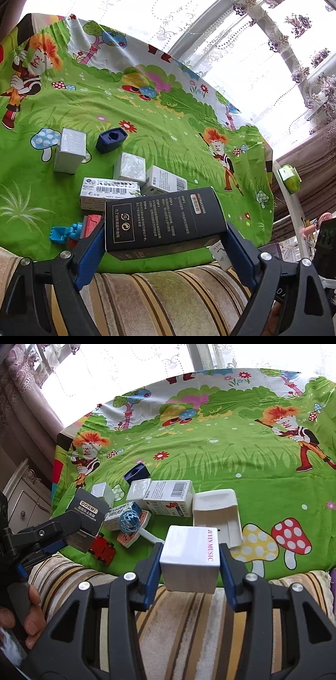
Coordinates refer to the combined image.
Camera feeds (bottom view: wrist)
So which is further, the red toy car at (x=102, y=549) or the striped cushion at (x=183, y=628)? The red toy car
Who's farther from the camera here, the white JIYIN MUSIC box at (x=189, y=556) or the white plastic tray at (x=216, y=509)? The white plastic tray
Determine the physical width of the white JIYIN MUSIC box at (x=189, y=556). Measure in centimeters. Round it. Don't use digits. Four centimetres
Can you tell how far the dark blue holder at (x=137, y=473) is from the camera, in centimeters? Round it. Don't use digits. Thirty centimetres
